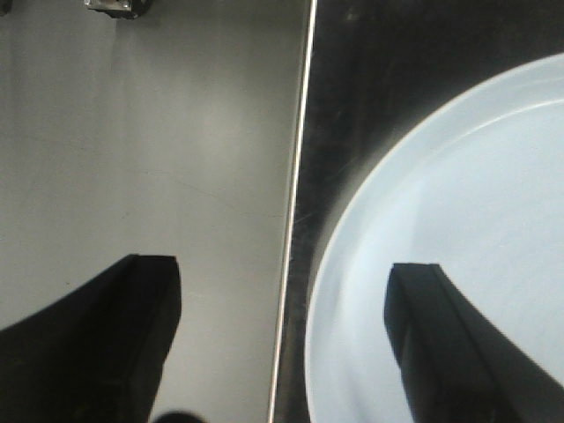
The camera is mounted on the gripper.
> Can you tell how far the surface at (219, 354) is from the camera?
About 102.2 centimeters
> Compute the depth of the surface at (540, 130) in camera coordinates.
About 14.3 centimeters
> Estimate how far the surface at (174, 228) lies from the surface at (499, 164) in the physical scene.
About 93.5 centimeters
> Give the 3D distance separating the surface at (219, 354) and the surface at (540, 130).
About 98.9 centimeters
> What's farther from the viewpoint: the surface at (174, 228) or the surface at (499, 164)?
The surface at (174, 228)
> Is the surface at (156, 230) less than 300 centimeters out from the lens?
Yes
